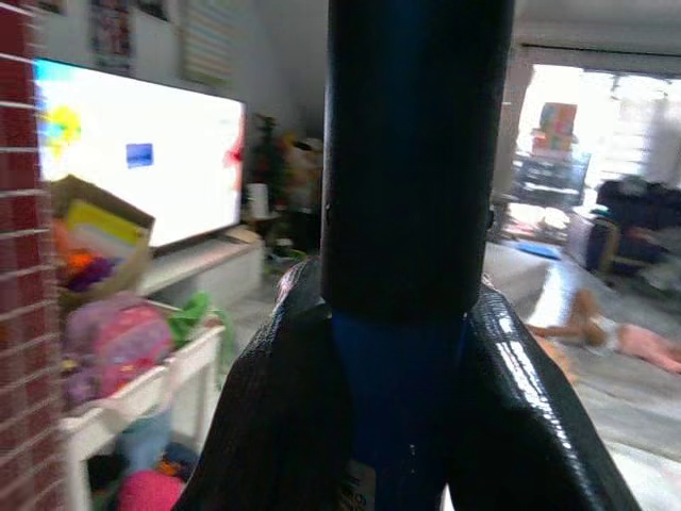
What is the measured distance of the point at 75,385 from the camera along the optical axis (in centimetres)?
76.4

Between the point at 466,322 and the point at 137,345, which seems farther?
the point at 137,345

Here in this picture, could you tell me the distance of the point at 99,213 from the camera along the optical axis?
1.03 metres

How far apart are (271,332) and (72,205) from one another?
45.55 inches

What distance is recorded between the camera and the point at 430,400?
63mm

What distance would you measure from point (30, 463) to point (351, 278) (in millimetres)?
745

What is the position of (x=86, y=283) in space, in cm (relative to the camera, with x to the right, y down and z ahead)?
(-51.5, 7.3, 86.0)

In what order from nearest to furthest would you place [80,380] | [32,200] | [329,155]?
[329,155]
[32,200]
[80,380]

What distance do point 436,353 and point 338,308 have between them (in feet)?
0.05

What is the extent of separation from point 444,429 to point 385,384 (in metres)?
0.01

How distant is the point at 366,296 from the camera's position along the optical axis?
0.06 m

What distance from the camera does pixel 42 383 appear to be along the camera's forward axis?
583 millimetres

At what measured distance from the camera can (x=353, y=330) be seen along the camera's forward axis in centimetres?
6.2

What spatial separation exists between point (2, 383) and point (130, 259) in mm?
468

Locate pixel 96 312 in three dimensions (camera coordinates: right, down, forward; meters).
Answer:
(-0.475, 0.125, 0.825)

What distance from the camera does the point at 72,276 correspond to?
2.853ft

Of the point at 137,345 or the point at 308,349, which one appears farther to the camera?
the point at 137,345

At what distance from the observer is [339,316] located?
6.3 centimetres

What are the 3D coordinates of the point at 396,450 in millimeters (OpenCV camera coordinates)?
(8, 31, 65)

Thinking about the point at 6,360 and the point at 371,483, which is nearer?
the point at 371,483

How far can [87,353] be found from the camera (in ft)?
2.58

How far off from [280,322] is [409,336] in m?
0.02

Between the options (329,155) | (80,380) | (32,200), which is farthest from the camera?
(80,380)
